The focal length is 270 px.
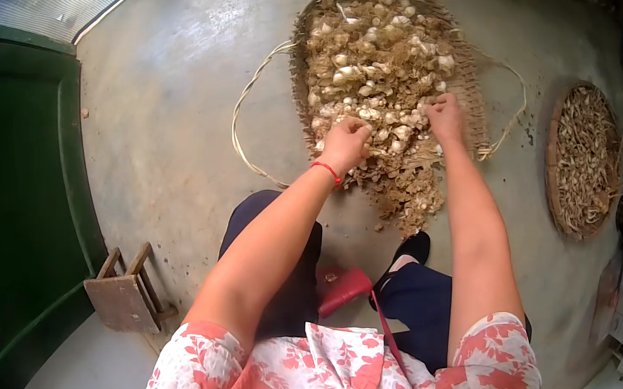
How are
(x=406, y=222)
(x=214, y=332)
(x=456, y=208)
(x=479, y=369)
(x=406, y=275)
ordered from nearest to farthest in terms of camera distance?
(x=479, y=369), (x=214, y=332), (x=456, y=208), (x=406, y=275), (x=406, y=222)

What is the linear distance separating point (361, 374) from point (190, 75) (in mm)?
698

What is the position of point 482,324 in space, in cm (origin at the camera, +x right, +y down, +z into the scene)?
(16.9, 13.2, 20.2)

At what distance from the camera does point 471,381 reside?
5.97 inches

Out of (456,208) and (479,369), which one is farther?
(456,208)

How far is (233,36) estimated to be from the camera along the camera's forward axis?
1.813 ft

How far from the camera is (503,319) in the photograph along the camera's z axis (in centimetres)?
19.1

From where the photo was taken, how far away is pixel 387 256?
641mm

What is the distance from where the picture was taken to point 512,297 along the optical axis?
21.3cm

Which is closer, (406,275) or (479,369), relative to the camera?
(479,369)

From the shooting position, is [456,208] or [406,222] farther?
[406,222]

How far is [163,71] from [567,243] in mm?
1399

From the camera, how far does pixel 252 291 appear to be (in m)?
0.277

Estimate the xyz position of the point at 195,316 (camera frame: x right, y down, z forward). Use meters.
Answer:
(-0.118, 0.118, 0.224)

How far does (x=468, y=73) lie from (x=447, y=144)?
0.712ft

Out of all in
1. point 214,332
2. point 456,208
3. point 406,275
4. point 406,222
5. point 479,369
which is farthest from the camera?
point 406,222

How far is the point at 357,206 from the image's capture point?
24.67 inches

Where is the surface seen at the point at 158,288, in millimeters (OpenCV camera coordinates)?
(-461, 267, 649)

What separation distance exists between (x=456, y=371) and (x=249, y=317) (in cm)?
22.4

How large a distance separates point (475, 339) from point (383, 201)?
0.436 metres

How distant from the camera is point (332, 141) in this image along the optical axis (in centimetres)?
38.7

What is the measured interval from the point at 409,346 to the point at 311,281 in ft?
0.730

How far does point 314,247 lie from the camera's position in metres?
0.420
